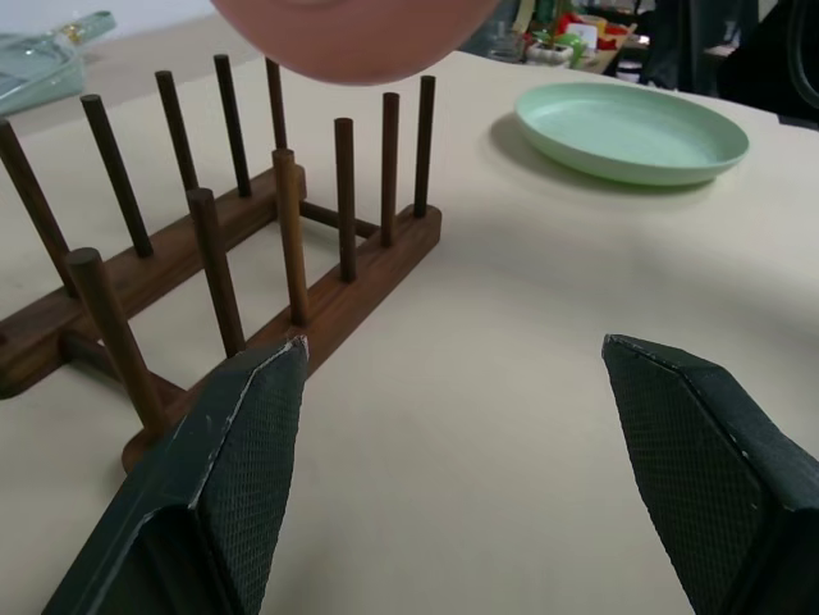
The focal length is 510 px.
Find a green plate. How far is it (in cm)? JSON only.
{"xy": [632, 130], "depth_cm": 46.5}
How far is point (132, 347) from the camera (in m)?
0.148
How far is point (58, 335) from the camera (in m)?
0.215
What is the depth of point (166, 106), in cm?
24.1
